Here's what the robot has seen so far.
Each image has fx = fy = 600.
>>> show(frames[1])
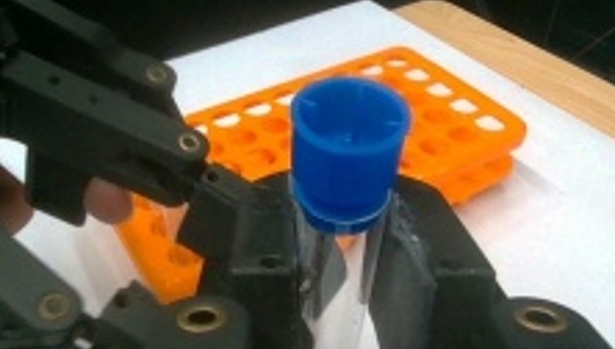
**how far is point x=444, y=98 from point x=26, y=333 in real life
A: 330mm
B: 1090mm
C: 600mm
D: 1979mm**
A

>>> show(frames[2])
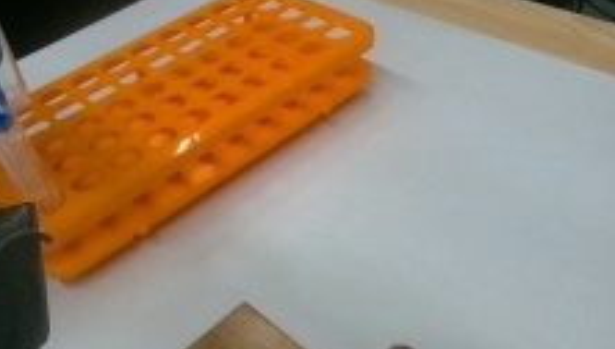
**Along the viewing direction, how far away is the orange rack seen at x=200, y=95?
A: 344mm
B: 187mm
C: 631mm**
A

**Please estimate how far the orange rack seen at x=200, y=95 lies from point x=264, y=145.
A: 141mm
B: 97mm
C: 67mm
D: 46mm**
D

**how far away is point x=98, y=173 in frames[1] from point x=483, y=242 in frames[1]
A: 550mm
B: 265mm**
B

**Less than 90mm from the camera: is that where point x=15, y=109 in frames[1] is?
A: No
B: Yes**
A

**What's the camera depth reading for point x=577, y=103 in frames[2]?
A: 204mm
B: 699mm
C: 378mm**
C

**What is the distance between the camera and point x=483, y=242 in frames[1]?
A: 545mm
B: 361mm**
B

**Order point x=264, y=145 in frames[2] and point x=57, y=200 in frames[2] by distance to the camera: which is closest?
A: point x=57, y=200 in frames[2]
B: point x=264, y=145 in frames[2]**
A

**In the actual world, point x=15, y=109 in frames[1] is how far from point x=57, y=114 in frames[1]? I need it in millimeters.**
18mm

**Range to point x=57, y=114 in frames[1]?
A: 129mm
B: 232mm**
A

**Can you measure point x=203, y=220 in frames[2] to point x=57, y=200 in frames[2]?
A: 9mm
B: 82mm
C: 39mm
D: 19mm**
B

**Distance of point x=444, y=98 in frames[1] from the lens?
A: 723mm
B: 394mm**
B

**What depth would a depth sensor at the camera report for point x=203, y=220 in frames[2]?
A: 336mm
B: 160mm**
A

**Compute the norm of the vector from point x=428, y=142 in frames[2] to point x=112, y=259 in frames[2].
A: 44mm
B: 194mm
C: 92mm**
B

